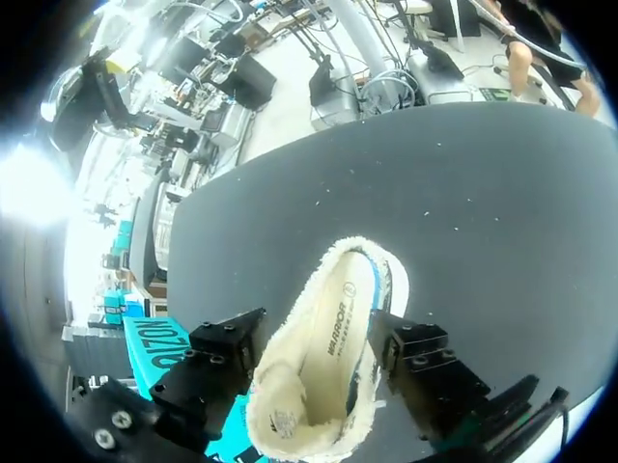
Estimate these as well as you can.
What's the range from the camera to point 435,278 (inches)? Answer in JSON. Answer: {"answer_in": 6.0}
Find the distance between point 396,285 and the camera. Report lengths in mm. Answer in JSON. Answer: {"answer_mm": 161}
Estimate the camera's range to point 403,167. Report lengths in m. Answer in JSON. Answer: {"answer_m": 0.184}
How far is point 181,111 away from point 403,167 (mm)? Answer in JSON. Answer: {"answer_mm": 2118}
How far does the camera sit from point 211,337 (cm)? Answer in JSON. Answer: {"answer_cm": 6.9}
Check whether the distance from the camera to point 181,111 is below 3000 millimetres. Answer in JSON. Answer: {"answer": true}
